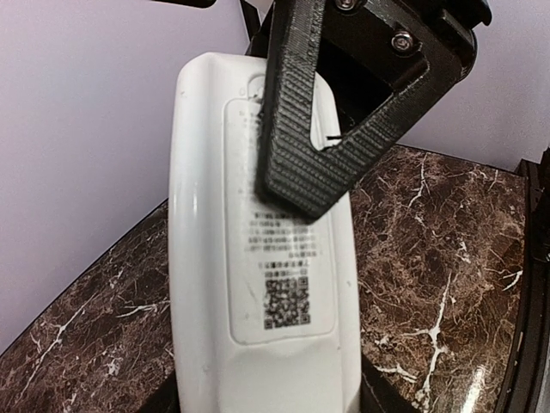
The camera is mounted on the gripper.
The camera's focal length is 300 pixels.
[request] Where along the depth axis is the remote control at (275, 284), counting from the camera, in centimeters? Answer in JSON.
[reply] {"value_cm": 6.3}
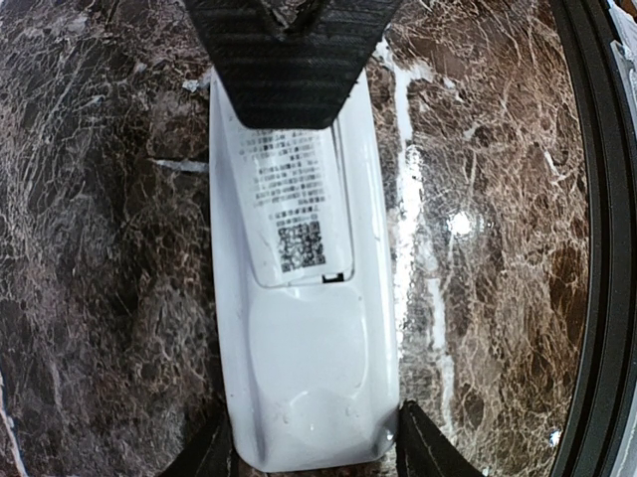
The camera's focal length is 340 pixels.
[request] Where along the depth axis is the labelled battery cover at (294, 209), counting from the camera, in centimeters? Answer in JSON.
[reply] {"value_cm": 8.0}
